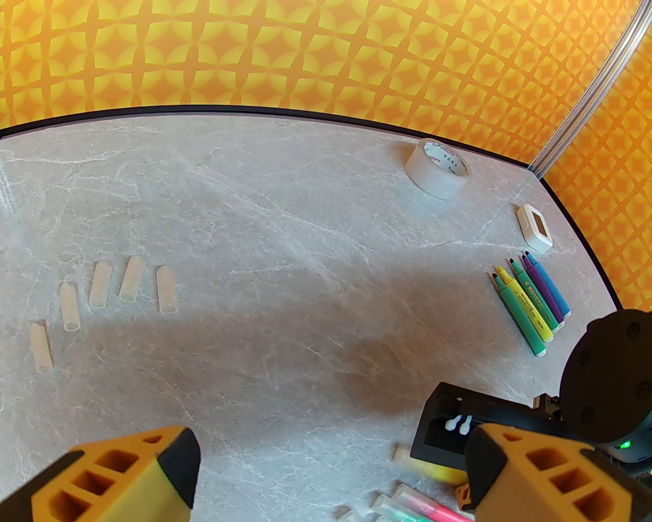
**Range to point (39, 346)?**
About 18.6 cm.

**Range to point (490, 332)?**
About 34.5 cm.

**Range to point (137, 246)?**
About 26.9 cm.

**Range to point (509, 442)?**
About 7.3 cm.

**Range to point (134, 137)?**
About 34.4 cm.

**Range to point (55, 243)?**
About 23.8 cm.

